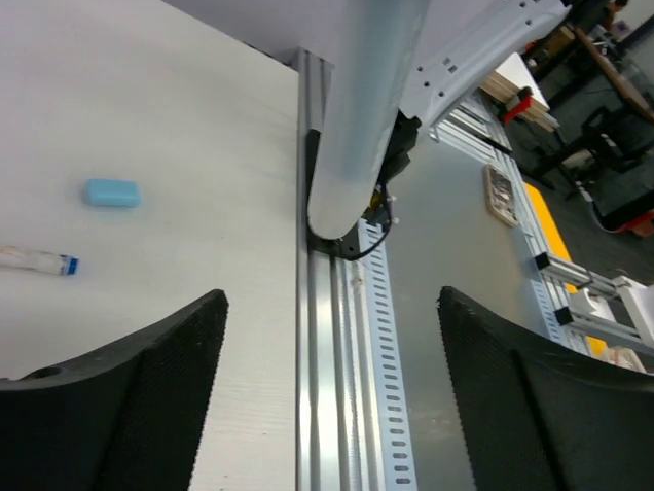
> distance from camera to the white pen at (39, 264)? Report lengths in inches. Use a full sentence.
The camera sees the white pen at (39, 264) at a depth of 11.8 in.
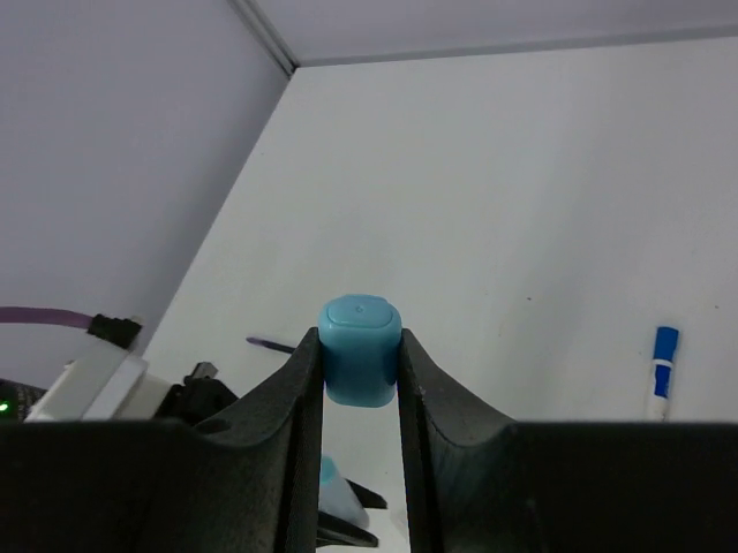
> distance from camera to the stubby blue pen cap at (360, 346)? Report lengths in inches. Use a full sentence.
The camera sees the stubby blue pen cap at (360, 346) at a depth of 4.9 in.
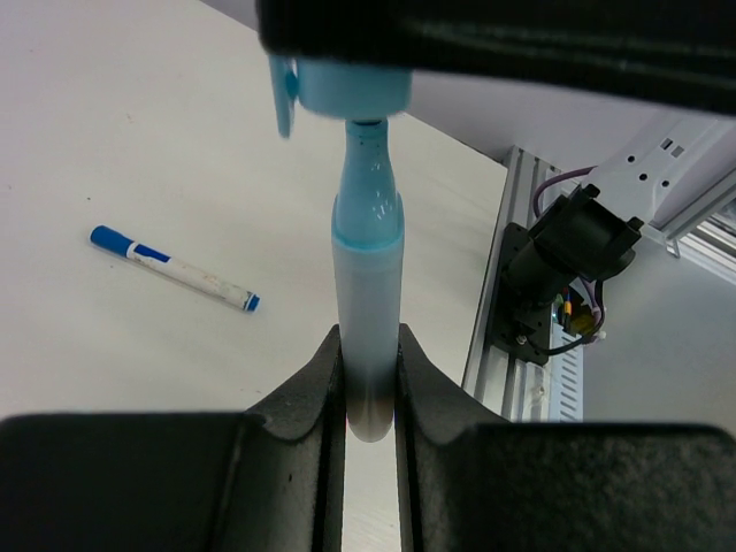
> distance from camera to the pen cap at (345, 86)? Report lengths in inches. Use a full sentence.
The camera sees the pen cap at (345, 86) at a depth of 2.5 in.
